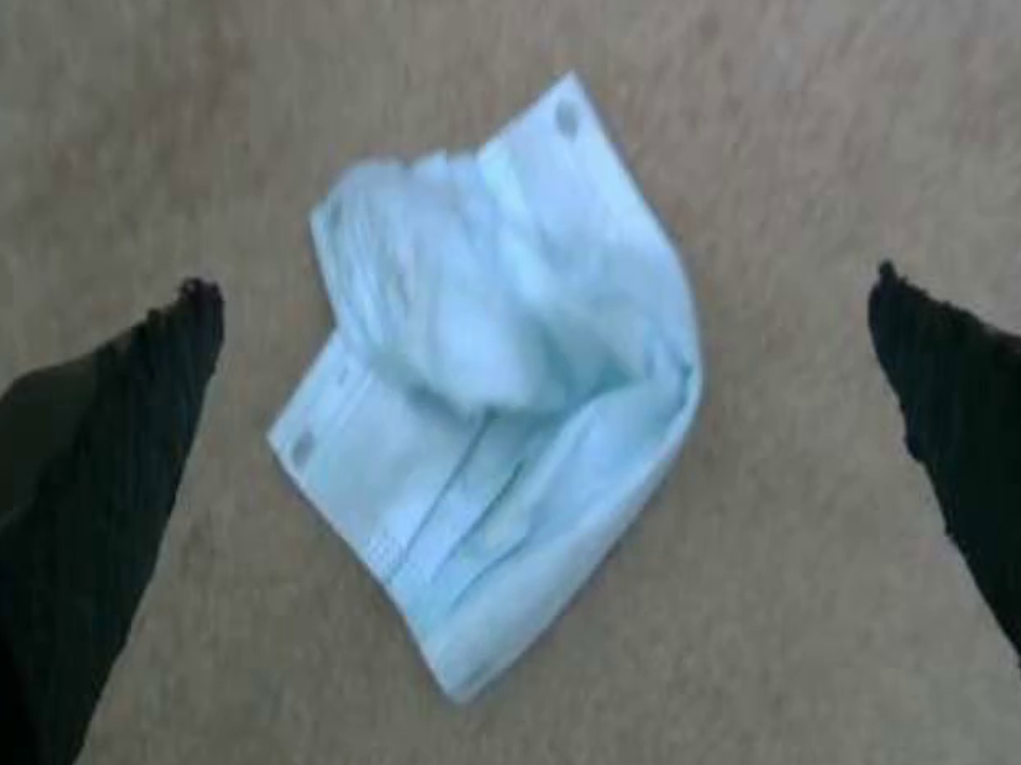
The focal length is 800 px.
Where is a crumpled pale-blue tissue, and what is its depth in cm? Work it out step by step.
Location: (503, 381)
Edge pixels: (302, 495), (684, 275)
Span in pixels = √((684 − 302)² + (495 − 275)²) = 441 px
True span ≈ 10.5 cm
Depth = focal length × true span ÷ span in pixels = 800 × 10.5 ÷ 441 = 19.0 cm
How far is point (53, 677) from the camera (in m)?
0.077
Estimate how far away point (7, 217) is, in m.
0.210
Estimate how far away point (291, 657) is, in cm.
19.0
